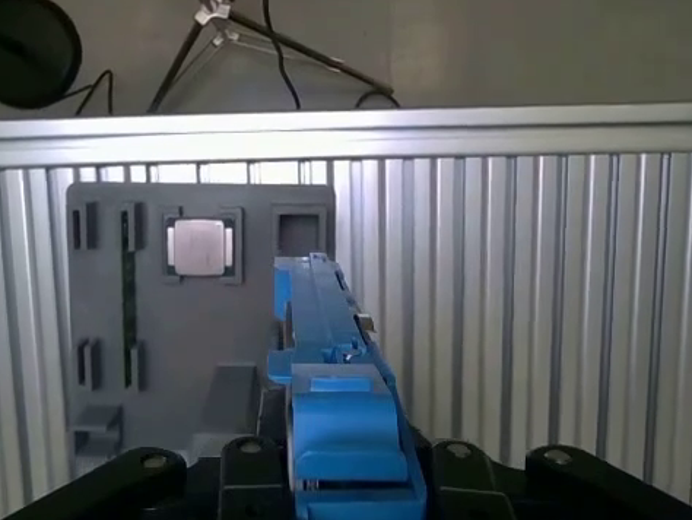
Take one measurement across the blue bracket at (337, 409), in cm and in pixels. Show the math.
Actual size ≈ 2.0 cm
Endpoints: (292, 418), (399, 399)
Size in the image = √((399 - 292)² + (418 - 399)²) = 109 px
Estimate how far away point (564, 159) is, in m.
0.444
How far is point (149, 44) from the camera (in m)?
1.226
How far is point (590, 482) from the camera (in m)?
0.094
